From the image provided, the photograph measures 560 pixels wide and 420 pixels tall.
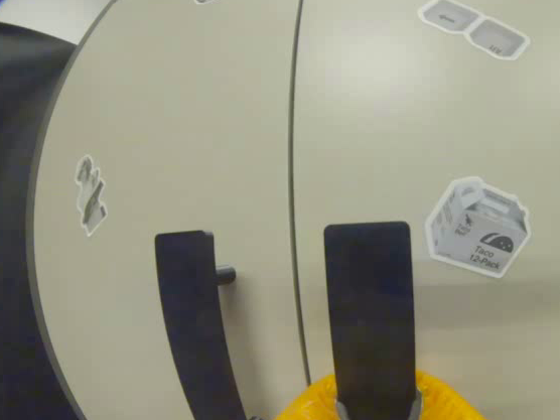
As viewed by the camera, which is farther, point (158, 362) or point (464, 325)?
point (158, 362)

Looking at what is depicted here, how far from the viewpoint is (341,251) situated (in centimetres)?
10.5

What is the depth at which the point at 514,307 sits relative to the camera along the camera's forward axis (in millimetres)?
110

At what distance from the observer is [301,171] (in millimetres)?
151

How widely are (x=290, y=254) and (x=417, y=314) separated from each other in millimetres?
66

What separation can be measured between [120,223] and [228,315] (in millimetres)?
93

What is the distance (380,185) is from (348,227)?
4.4cm

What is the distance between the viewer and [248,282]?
0.155 meters

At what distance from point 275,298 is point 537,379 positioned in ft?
0.470

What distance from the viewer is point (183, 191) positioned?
0.172 meters

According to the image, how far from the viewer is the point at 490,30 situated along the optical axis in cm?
12.5

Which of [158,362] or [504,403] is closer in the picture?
[504,403]

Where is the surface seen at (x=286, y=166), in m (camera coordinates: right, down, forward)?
(0.002, -0.023, 0.153)

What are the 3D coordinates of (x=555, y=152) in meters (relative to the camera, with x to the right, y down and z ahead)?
(0.126, -0.037, 0.109)

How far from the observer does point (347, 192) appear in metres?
0.142

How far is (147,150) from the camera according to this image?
0.183 m

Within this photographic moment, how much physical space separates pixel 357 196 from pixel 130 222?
0.437 feet

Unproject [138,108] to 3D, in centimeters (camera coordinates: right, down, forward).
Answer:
(-9.8, -7.6, 19.0)

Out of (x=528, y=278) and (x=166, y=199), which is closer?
(x=528, y=278)

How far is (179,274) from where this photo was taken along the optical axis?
12.1 centimetres

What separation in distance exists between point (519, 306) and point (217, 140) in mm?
178
